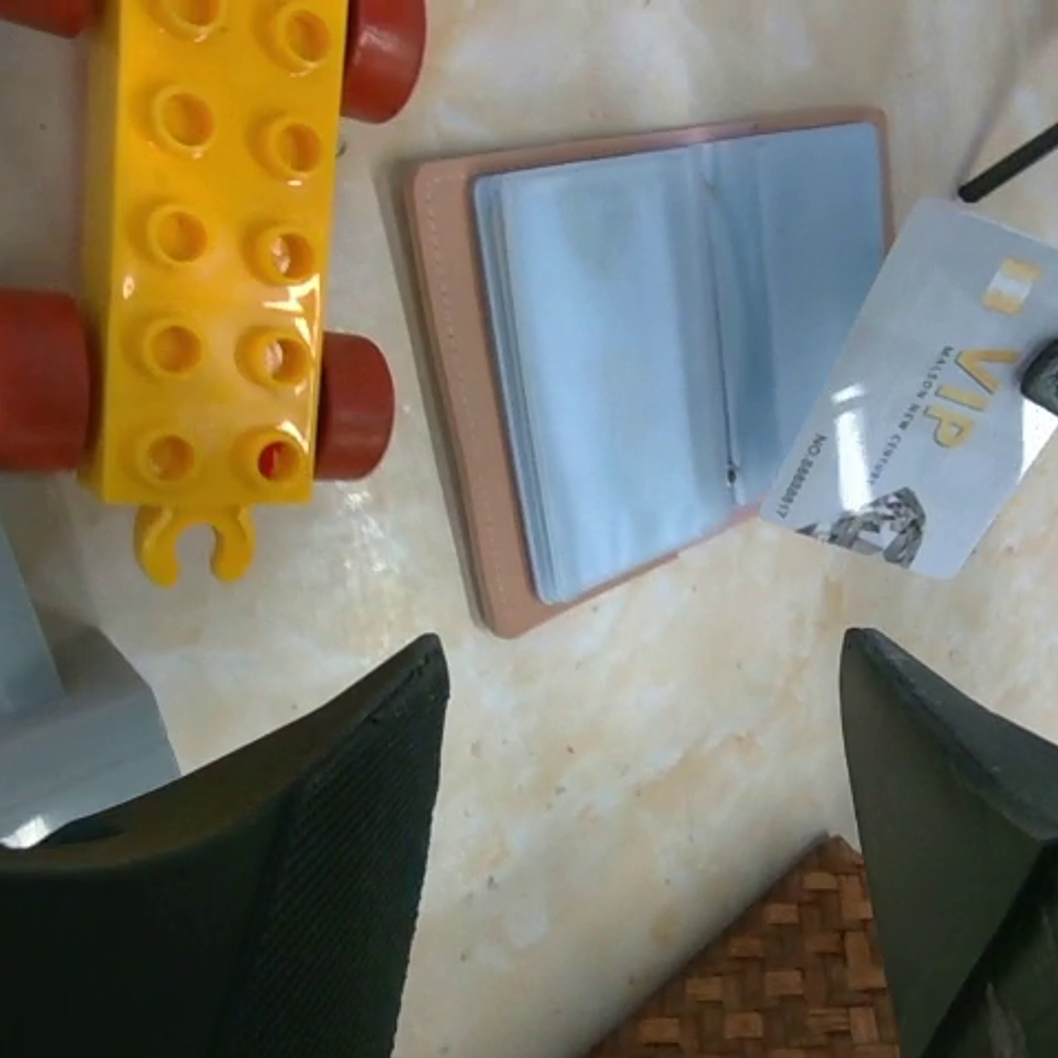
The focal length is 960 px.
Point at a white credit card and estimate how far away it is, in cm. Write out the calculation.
Position in the image: (918, 450)
Edge pixels: (877, 554), (1035, 241)
Size in the image = √((1035 − 877)² + (554 − 241)²) = 351 px
Physical size ≈ 8.2 cm
Distance = focal length × physical size ÷ size in the image = 960 × 8.2 ÷ 351 = 22.4 cm
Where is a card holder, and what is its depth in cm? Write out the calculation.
Position in the image: (677, 263)
Edge pixels: (671, 148), (727, 523)
Size in the image = √((727 − 671)² + (523 − 148)²) = 379 px
Physical size ≈ 9.6 cm
Distance = focal length × physical size ÷ size in the image = 960 × 9.6 ÷ 379 = 24.3 cm
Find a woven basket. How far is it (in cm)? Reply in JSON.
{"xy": [781, 992], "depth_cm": 28.7}
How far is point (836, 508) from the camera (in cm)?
23.3
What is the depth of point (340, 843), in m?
0.095
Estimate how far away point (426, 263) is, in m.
0.186
